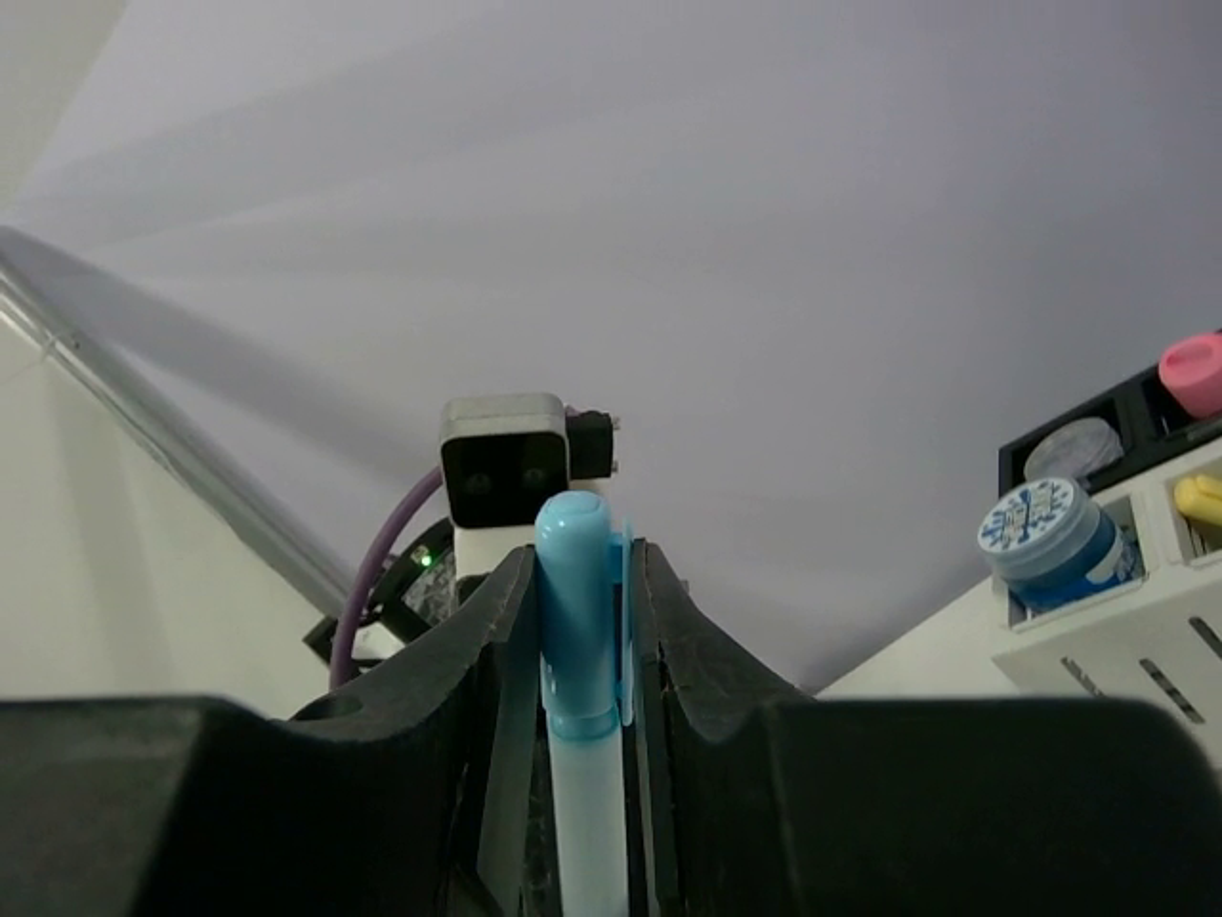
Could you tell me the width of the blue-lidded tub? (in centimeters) 6.3 cm
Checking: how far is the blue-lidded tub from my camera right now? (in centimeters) 39.0 cm
